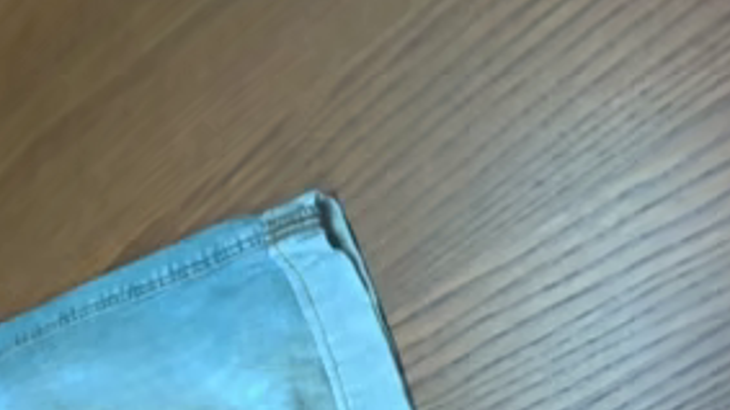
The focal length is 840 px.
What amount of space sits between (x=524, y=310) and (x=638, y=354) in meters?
0.049

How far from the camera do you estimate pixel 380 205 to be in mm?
406

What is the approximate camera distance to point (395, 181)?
40.4 cm

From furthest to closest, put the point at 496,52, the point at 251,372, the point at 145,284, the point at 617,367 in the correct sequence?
the point at 145,284, the point at 251,372, the point at 496,52, the point at 617,367

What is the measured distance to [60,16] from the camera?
518 mm

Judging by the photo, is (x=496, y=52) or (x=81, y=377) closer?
(x=496, y=52)

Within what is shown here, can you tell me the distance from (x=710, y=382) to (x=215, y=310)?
23.6cm

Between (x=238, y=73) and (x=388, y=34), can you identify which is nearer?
(x=388, y=34)

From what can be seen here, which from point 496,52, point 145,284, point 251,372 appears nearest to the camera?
point 496,52

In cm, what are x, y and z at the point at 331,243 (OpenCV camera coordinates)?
(-1.7, 1.9, 41.3)

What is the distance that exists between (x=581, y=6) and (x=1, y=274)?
0.373 metres

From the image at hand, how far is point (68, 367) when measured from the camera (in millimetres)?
474

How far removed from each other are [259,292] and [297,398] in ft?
0.187

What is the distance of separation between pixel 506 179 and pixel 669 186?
67mm

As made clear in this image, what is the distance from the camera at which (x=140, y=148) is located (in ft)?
1.560

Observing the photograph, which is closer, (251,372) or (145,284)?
(251,372)

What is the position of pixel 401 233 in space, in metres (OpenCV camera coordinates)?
(0.016, 0.013, 0.399)

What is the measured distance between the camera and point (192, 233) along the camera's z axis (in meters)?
0.450

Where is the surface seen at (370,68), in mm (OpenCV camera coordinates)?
(2, -68, 419)

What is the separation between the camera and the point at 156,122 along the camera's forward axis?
472 mm

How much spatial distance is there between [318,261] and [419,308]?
0.057 metres

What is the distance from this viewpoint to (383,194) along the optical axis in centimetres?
40.6

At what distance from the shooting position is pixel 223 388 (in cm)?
42.8
